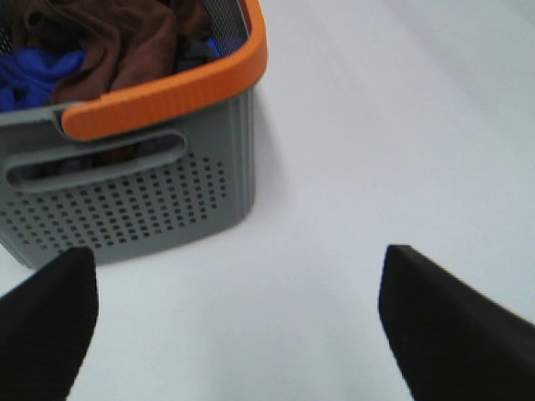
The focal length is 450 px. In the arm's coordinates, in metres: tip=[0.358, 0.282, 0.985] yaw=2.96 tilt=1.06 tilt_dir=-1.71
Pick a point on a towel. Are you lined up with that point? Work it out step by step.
Towel: at (120, 32)
Going straight down, the gripper lands: below the picture
Gap right in the picture: about -0.128 m
Gap up in the picture: about 0.350 m
Picture right, in the arm's axes = (cos(yaw), sin(yaw)) = (cos(2.96), sin(2.96)) = (-0.984, 0.181)
Picture up, in the arm's axes = (-sin(yaw), cos(yaw)) = (-0.181, -0.984)
Move = gap right * picture right + gap up * picture up = -0.128 * (-0.984, 0.181) + 0.350 * (-0.181, -0.984) = (0.063, -0.368) m
Target = tip + move = (0.358, 0.282) + (0.063, -0.368) = (0.421, -0.086) m
Length of the move = sqrt(0.063^2 + (-0.368)^2) = 0.373 m
Lined up (within 0.02 m)? 0.373 >= 0.02, so no
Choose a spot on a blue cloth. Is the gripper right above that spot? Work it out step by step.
Blue cloth: at (28, 78)
Going straight down, the gripper lands: below the picture
Gap right in the picture: about -0.218 m
Gap up in the picture: about 0.302 m
Picture right, in the arm's axes = (cos(yaw), sin(yaw)) = (cos(2.96), sin(2.96)) = (-0.984, 0.181)
Picture up, in the arm's axes = (-sin(yaw), cos(yaw)) = (-0.181, -0.984)
Move = gap right * picture right + gap up * picture up = -0.218 * (-0.984, 0.181) + 0.302 * (-0.181, -0.984) = (0.160, -0.337) m
Target = tip + move = (0.358, 0.282) + (0.160, -0.337) = (0.518, -0.055) m
Length of the move = sqrt(0.160^2 + (-0.337)^2) = 0.373 m
Lined up (within 0.02 m)? 0.373 >= 0.02, so no
